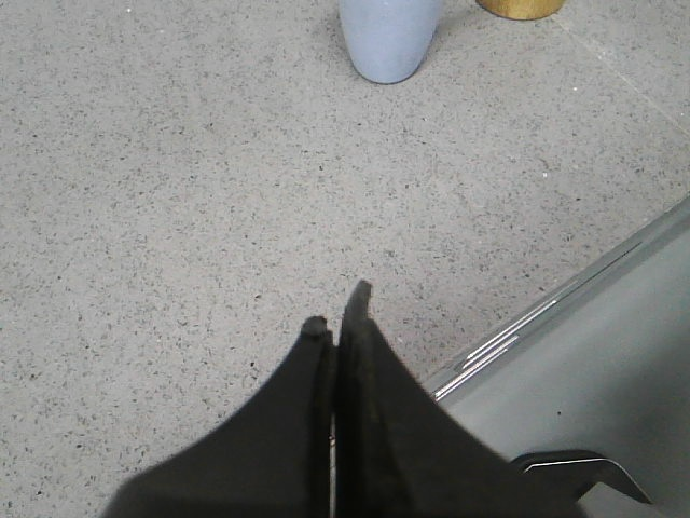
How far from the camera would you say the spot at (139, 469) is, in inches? 11.4 in
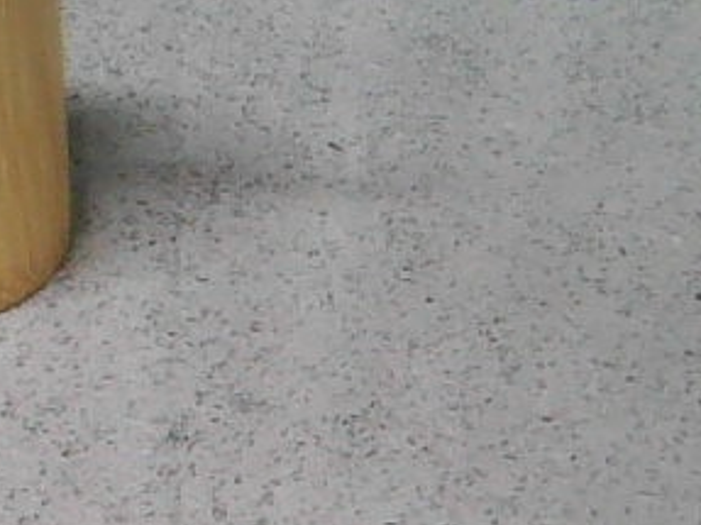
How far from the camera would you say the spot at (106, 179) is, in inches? 15.7 in
